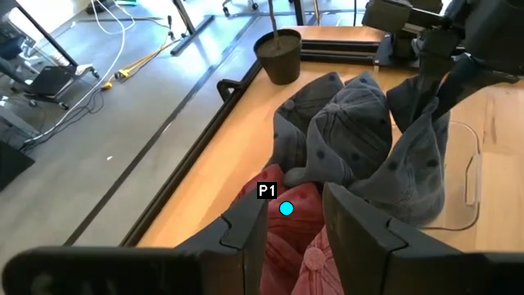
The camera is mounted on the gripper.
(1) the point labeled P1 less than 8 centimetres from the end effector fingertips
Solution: no
